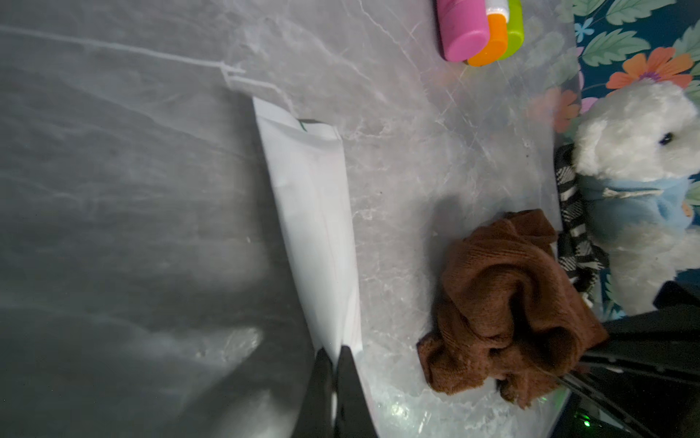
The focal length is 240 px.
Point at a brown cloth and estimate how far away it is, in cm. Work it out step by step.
Position in the image: (518, 327)
Opposite edges: (459, 242), (536, 397)
Span in the image = sqrt((536 - 459)^2 + (397 - 242)^2) = 173 px
Physical span: about 10.2 cm
Depth = focal length * physical span / span in the image = 240 * 10.2 / 173 = 14.2 cm
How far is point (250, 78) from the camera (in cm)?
10.3
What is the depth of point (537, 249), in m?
0.129
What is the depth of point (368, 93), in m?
0.140
